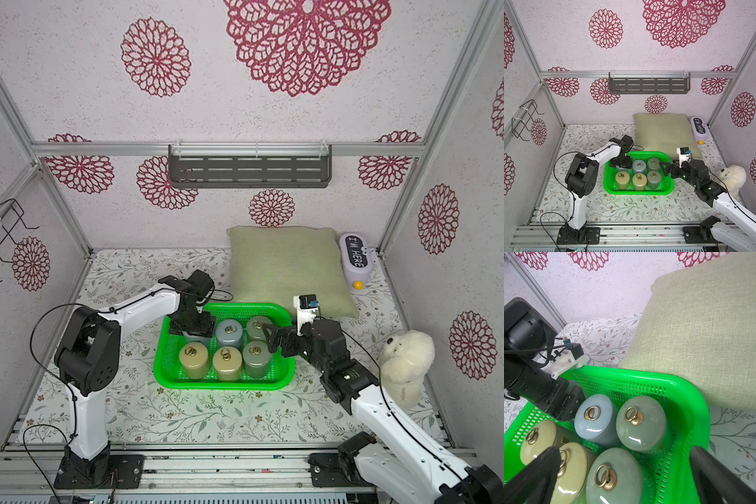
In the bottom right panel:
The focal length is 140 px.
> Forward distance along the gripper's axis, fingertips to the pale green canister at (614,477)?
4.3cm
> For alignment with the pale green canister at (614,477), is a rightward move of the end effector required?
nope
